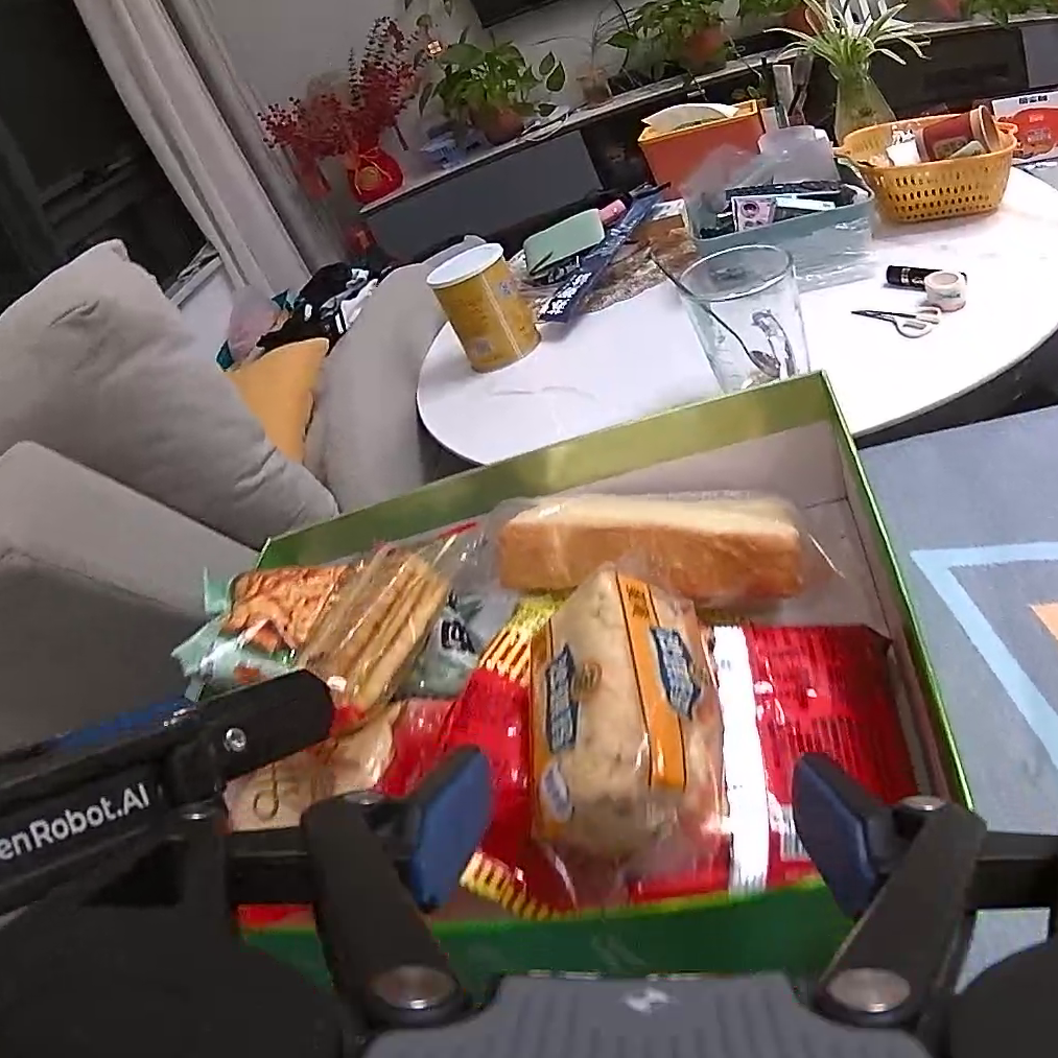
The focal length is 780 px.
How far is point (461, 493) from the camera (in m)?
0.326
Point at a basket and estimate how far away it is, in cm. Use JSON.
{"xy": [960, 187], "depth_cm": 66.3}
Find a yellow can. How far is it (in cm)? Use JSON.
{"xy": [473, 285], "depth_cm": 71.4}
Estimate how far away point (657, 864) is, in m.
0.172
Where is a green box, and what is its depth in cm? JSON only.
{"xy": [780, 437], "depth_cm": 30.6}
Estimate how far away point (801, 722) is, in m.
0.214
